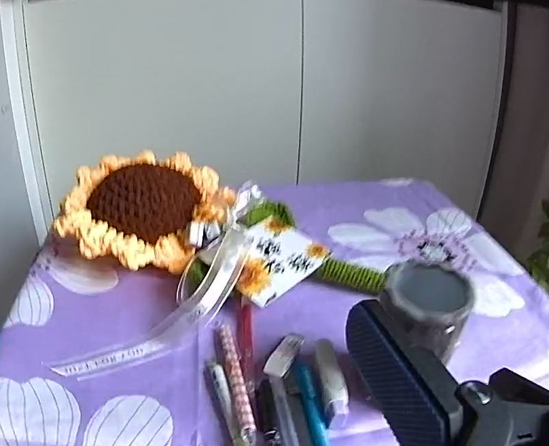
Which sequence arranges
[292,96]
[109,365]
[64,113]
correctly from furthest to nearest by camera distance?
[292,96] → [64,113] → [109,365]

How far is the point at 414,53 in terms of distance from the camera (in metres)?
0.797

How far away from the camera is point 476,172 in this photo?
99.0 centimetres

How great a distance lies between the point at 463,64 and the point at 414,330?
79.3 centimetres

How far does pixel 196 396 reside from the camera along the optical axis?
29.5 cm

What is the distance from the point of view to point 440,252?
49.5 cm

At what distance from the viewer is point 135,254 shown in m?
0.389

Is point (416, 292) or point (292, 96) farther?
point (292, 96)

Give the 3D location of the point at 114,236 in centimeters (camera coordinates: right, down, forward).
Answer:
(-16.3, 1.6, 40.6)

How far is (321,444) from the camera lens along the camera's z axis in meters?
0.257

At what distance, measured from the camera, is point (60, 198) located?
30.18 inches

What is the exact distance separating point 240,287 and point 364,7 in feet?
2.050

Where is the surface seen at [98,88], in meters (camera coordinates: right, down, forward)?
(-0.314, -0.245, 0.682)

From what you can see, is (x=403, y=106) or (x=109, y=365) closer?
(x=109, y=365)

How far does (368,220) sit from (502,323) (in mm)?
237

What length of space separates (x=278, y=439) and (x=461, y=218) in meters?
0.431

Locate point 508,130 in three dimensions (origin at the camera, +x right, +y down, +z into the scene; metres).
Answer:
(0.625, -0.215, 0.948)

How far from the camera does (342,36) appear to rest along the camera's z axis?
74.5 cm

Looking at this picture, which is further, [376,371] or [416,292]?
[416,292]

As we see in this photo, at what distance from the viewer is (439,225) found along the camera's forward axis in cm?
55.4

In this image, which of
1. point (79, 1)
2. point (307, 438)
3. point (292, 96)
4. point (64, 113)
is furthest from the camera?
point (292, 96)

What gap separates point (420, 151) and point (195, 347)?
2.467ft

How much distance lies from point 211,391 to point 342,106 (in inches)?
25.75
